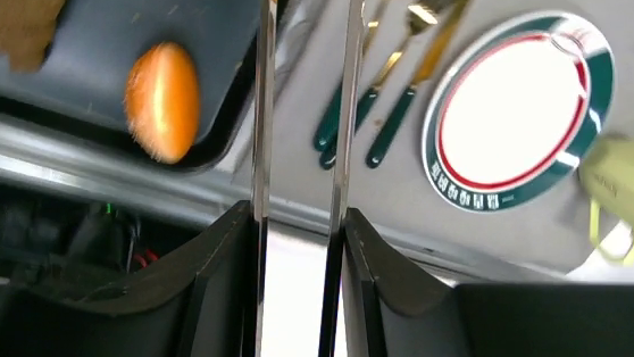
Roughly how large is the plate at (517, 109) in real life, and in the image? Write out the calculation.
Physical size: about 19.8 cm
Opposite edges: (455, 204), (579, 17)
Apparent size = sqrt((579 - 455)^2 + (204 - 17)^2) = 224 px
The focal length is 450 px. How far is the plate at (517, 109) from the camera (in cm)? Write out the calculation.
Distance = focal length * physical size / apparent size = 450 * 19.8 / 224 = 39.8 cm
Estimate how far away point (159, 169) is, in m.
0.353
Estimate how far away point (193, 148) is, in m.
0.363
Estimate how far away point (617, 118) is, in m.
0.470
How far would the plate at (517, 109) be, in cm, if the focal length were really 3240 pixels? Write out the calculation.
Distance = focal length * physical size / apparent size = 3240 * 19.8 / 224 = 286.4 cm
